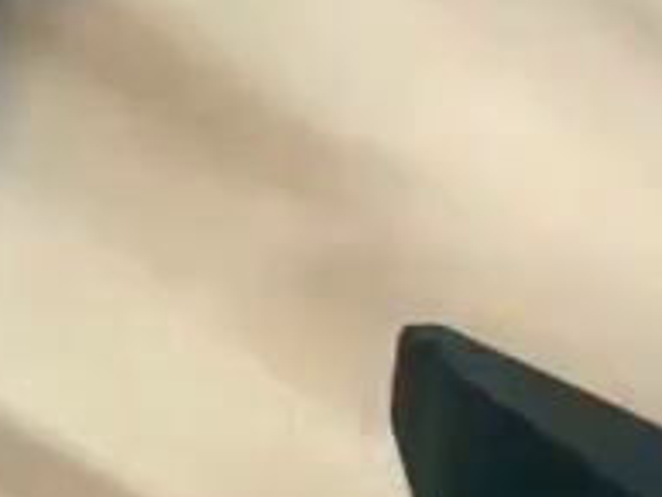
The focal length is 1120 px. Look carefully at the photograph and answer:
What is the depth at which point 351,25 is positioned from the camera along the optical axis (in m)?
0.27

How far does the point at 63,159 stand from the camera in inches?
9.90

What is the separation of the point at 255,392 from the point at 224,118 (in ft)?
0.21

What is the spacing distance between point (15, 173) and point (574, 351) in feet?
0.47

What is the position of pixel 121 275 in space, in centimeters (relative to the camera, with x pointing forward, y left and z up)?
(25.7, 4.8, -0.6)

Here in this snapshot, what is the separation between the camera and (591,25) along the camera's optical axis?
28.1 centimetres

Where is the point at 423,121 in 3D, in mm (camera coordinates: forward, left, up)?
(273, -20, 30)

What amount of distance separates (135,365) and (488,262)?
0.09 m

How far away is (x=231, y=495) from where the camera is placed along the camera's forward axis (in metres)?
0.27

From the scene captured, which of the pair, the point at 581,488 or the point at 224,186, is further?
the point at 224,186

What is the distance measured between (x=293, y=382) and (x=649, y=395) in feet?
0.30

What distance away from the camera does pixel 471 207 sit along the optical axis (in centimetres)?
28.0

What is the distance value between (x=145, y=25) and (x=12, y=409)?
94 mm

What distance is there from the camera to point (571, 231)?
0.29 metres

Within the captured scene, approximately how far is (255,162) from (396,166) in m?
0.03

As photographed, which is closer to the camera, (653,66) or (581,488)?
(581,488)

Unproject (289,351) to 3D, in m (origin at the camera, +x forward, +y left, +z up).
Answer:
(0.269, 0.011, -0.024)

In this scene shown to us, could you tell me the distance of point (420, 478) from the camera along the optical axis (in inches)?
4.38

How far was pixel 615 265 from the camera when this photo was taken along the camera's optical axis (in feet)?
0.96

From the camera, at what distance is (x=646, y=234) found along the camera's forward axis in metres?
0.29

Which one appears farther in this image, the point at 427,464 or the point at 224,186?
the point at 224,186
